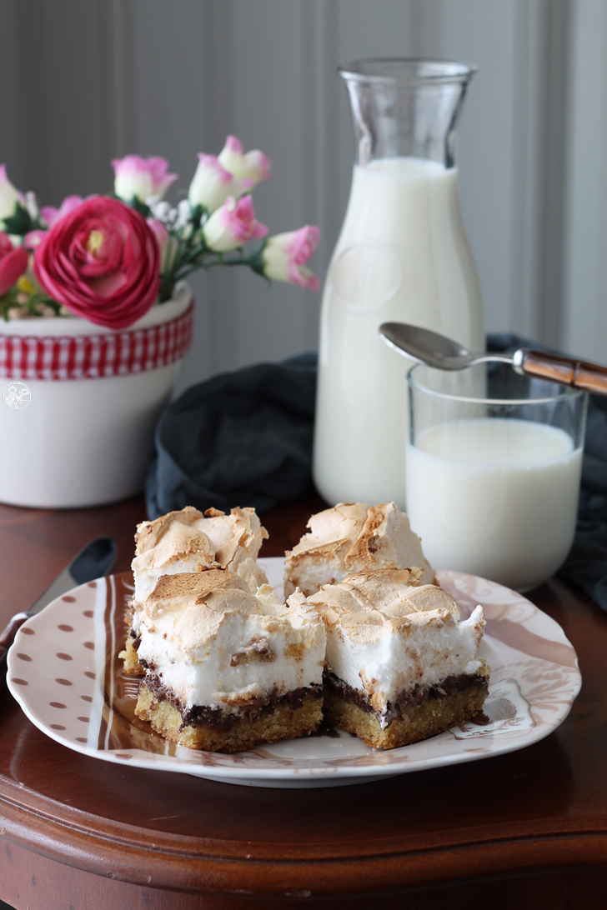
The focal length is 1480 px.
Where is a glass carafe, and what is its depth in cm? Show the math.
Location: (389, 270)
Opposite edges: (357, 500), (422, 62)
Size in pixels = sqrt((422 - 357)^2 + (500 - 62)^2) = 443 px
Real size: about 23.3 cm
Distance from the camera = focal length * real size / size in pixels = 1480 * 23.3 / 443 = 77.8 cm
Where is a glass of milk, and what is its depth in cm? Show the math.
Location: (494, 472)
Opposite edges: (478, 364), (514, 587)
Size in pixels = sqrt((514 - 478)^2 + (587 - 364)^2) = 226 px
Real size: about 11.0 cm
Distance from the camera = focal length * real size / size in pixels = 1480 * 11.0 / 226 = 72.0 cm
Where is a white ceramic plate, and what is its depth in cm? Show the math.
Location: (112, 731)
Opposite edges: (12, 690), (576, 694)
Size in pixels = sqrt((576 - 12)^2 + (694 - 690)^2) = 564 px
Real size: about 22.1 cm
Distance from the camera = focal length * real size / size in pixels = 1480 * 22.1 / 564 = 58.0 cm
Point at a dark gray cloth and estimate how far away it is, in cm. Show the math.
Location: (237, 439)
Opposite edges: (147, 500), (315, 387)
Size in pixels = sqrt((315 - 147)^2 + (500 - 387)^2) = 202 px
Real size: about 11.5 cm
Distance from the camera = focal length * real size / size in pixels = 1480 * 11.5 / 202 = 84.3 cm
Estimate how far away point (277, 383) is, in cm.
89.7
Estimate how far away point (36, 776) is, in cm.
56.6
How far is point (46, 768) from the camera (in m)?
0.571
